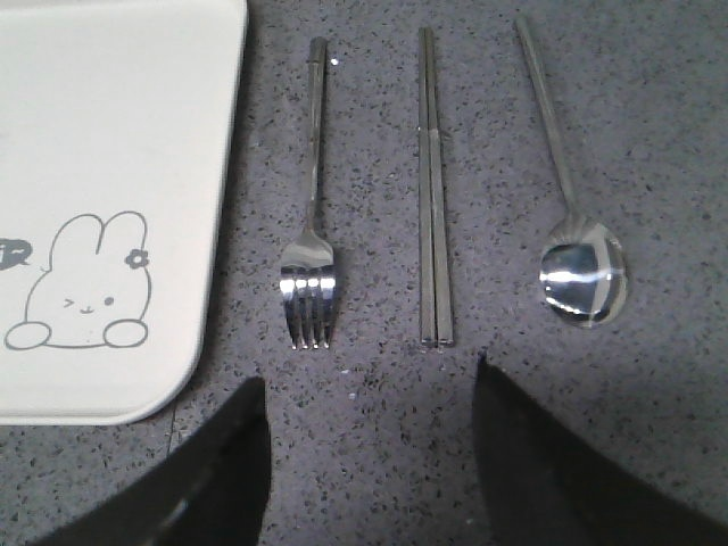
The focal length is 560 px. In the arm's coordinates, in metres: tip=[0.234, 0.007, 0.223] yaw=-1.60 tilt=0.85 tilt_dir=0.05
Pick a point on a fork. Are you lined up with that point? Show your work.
Fork: at (307, 261)
Spot straight below the gripper: (402, 481)
Error right in the image ≈ -0.037 m
Error up in the image ≈ 0.088 m
Image right, in the arm's axes = (cos(yaw), sin(yaw)) = (cos(-1.60), sin(-1.60)) = (-0.029, -1.000)
Image up, in the arm's axes = (-sin(yaw), cos(yaw)) = (1.000, -0.029)
Move = error right * image right + error up * image up = -0.037 * (-0.029, -1.000) + 0.088 * (1.000, -0.029) = (0.089, 0.034) m
Target = tip + move = (0.234, 0.007) + (0.089, 0.034) = (0.323, 0.041) m
Length of the move = sqrt(0.089^2 + 0.034^2) = 0.095 m
Lined up (within 0.02 m)? 0.095 >= 0.02, so no
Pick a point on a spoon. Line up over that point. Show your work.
Spoon: at (582, 278)
Spot straight below the gripper: (402, 481)
Error right in the image ≈ 0.082 m
Error up in the image ≈ 0.080 m
Image right, in the arm's axes = (cos(yaw), sin(yaw)) = (cos(-1.60), sin(-1.60)) = (-0.029, -1.000)
Image up, in the arm's axes = (-sin(yaw), cos(yaw)) = (1.000, -0.029)
Move = error right * image right + error up * image up = 0.082 * (-0.029, -1.000) + 0.080 * (1.000, -0.029) = (0.078, -0.084) m
Target = tip + move = (0.234, 0.007) + (0.078, -0.084) = (0.312, -0.077) m
Length of the move = sqrt(0.078^2 + (-0.084)^2) = 0.115 m
Lined up already (within 0.02 m)? 0.115 >= 0.02, so no
